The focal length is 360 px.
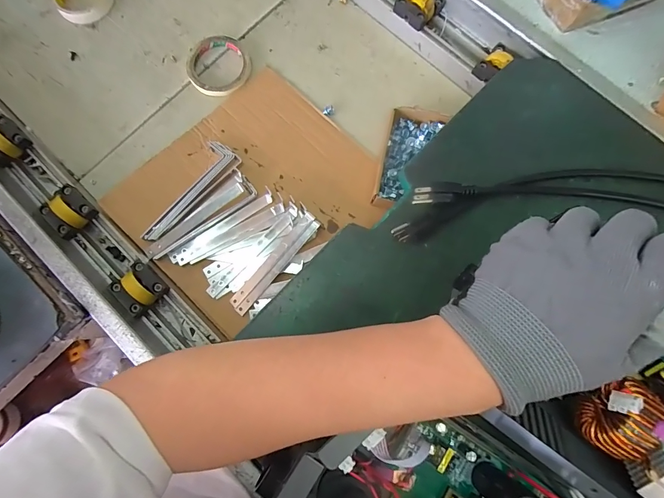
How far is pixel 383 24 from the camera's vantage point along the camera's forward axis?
1.902 ft

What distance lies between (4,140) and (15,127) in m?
0.023

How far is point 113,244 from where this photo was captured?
18.40 inches

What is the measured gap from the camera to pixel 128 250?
45.8 cm

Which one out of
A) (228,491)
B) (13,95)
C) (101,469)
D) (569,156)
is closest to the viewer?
(101,469)

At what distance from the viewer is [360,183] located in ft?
1.723

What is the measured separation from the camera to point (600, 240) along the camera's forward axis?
208mm

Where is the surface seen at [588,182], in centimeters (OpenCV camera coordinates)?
(30.2, -7.9, 44.8)

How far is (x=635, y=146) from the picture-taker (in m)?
0.460

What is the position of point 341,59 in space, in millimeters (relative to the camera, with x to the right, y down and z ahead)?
(13, -298, 565)

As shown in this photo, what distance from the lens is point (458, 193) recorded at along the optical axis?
1.352ft

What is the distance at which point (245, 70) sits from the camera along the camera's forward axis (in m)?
0.543

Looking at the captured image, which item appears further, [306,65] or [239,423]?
[306,65]

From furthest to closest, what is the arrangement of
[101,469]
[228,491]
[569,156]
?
1. [569,156]
2. [228,491]
3. [101,469]

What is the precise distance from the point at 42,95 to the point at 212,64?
263 millimetres

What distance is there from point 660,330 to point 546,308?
6.0 centimetres

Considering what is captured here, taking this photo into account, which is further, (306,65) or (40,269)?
(306,65)

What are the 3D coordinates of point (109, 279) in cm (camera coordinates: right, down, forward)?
(-28.3, 3.8, 44.2)

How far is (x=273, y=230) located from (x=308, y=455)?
316 millimetres

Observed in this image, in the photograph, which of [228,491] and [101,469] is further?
[228,491]

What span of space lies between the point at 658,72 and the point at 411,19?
324 millimetres

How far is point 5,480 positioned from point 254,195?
38.8cm

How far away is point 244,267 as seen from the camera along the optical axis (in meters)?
0.492
